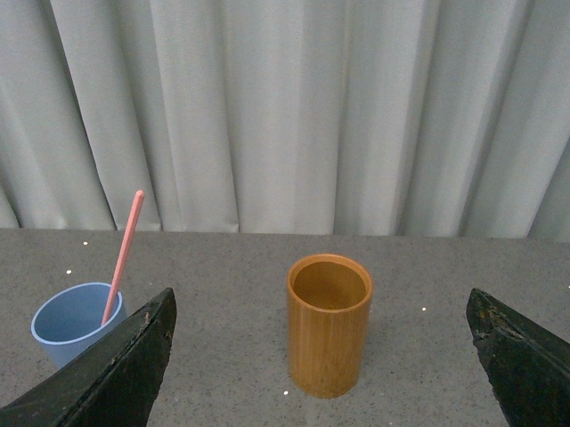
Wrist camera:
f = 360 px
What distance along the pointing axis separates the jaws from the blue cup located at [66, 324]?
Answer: ~173 millimeters
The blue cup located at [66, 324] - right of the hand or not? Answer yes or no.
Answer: No
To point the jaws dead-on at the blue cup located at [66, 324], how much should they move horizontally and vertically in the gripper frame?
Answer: Left 226 millimeters; down 197 millimeters
